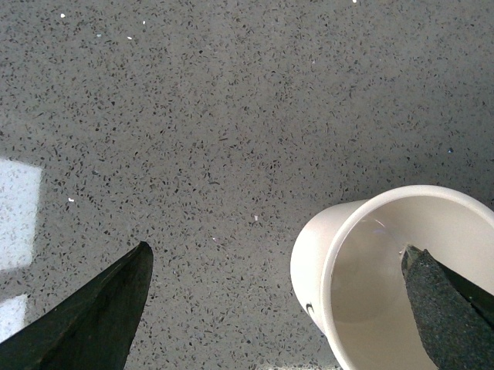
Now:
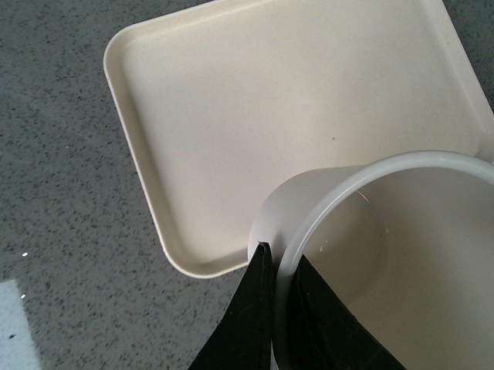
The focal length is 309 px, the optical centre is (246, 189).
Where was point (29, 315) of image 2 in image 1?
out of view
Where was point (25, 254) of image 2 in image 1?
out of view
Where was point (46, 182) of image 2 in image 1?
out of view
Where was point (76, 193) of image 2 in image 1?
out of view
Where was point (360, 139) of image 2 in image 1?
out of view
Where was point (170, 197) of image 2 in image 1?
out of view
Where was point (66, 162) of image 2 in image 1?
out of view
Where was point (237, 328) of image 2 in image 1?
on the gripper
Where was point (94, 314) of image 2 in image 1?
out of view
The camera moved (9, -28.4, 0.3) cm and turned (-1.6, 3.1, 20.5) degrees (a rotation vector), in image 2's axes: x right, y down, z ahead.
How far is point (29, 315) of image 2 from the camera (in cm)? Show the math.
In image 1: out of view, so can't triangulate
Depth ≈ 22.7 cm
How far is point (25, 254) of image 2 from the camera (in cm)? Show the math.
In image 1: out of view, so can't triangulate
Depth ≈ 23.3 cm
